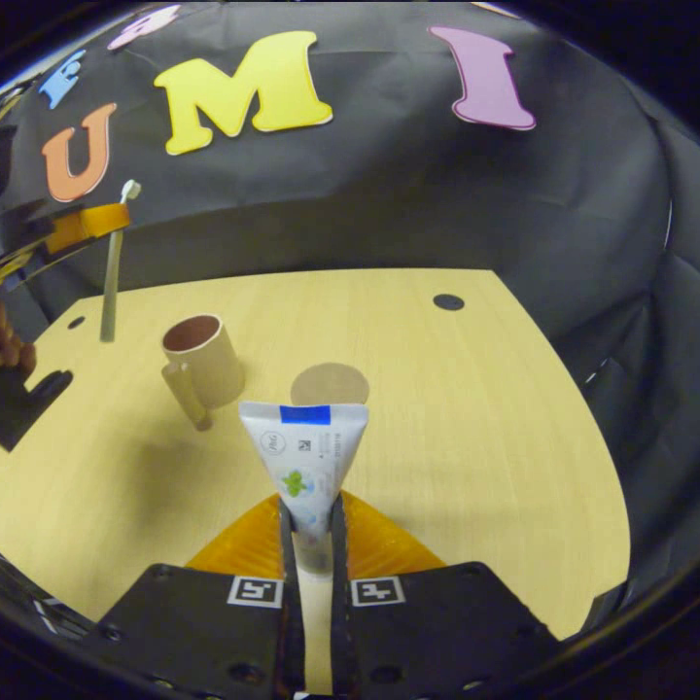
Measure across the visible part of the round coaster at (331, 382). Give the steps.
Physical size: about 8.9 cm
Opposite edges: (293, 383), (368, 383)
Apparent size = 368 - 293 = 75 px
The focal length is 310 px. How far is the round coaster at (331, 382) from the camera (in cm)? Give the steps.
Distance from the camera = focal length * physical size / apparent size = 310 * 8.9 / 75 = 36.8 cm
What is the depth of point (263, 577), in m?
0.07
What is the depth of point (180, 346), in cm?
33.4
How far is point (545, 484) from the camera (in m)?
0.22
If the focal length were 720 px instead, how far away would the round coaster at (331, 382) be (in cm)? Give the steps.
Distance from the camera = focal length * physical size / apparent size = 720 * 8.9 / 75 = 85.4 cm
